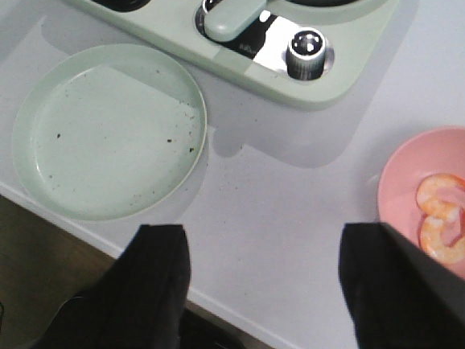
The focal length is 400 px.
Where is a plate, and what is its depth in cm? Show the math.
Location: (109, 131)
Edges: (40, 202), (179, 63)
Size in the image = sqrt((179 - 40)**2 + (202 - 63)**2) = 197 px
Real size ~ 18.3 cm
Depth = focal length * real size / size in the image = 400 * 18.3 / 197 = 37.2 cm
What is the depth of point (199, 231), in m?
0.362
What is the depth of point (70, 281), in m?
1.181
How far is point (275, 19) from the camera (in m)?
0.364
